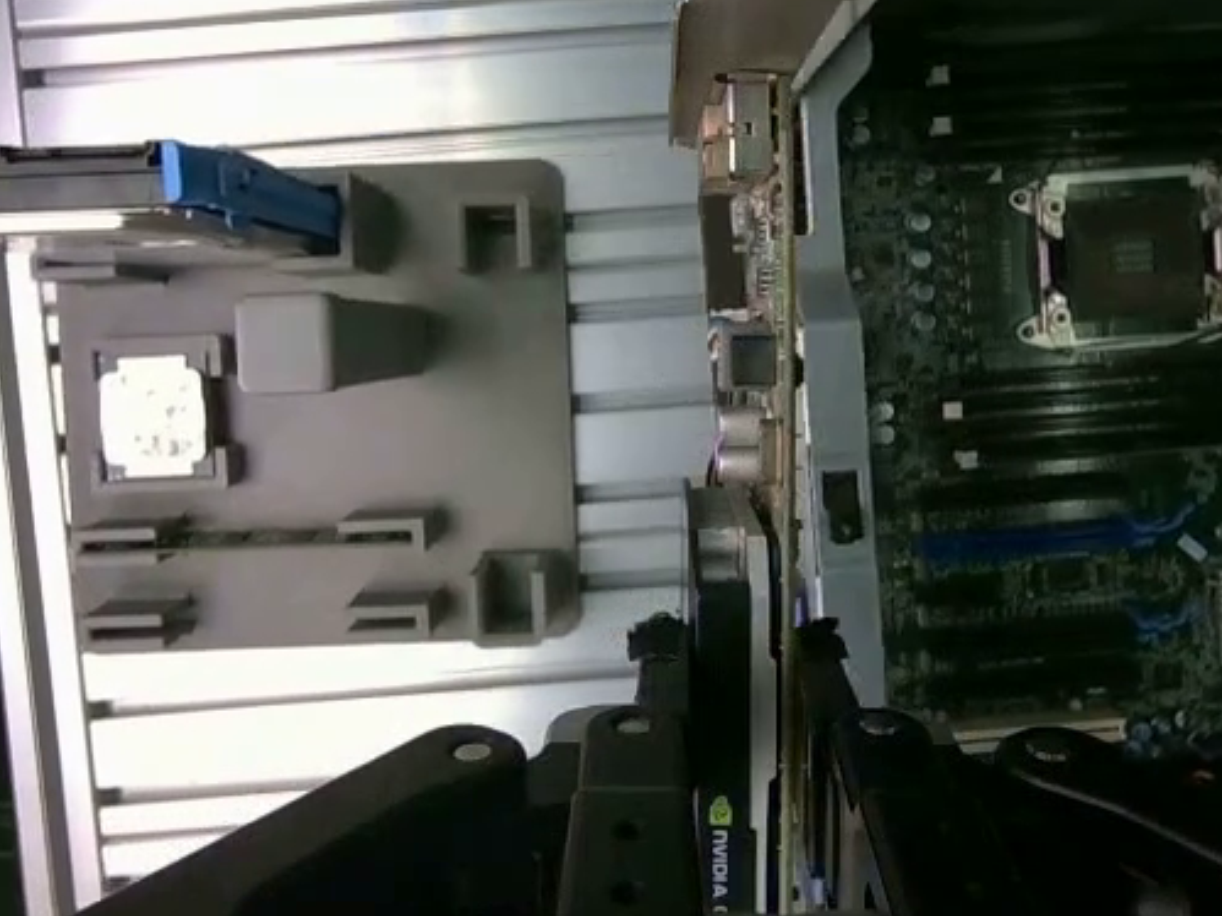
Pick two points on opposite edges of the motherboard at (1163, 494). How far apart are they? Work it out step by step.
Actual size ≈ 30.5 cm
Edges: (1153, 37), (1169, 750)
Size in the image = √((1169 - 1153)² + (750 - 37)²) = 713 px
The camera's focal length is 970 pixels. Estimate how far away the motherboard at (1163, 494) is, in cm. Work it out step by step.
Depth = focal length × actual size / size in the image = 970 × 30.5 / 713 = 41.5 cm
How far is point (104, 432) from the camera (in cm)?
39.9
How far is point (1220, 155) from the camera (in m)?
0.404
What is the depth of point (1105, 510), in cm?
41.0
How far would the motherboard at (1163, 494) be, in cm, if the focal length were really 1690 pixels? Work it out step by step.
Depth = focal length × actual size / size in the image = 1690 × 30.5 / 713 = 72.3 cm
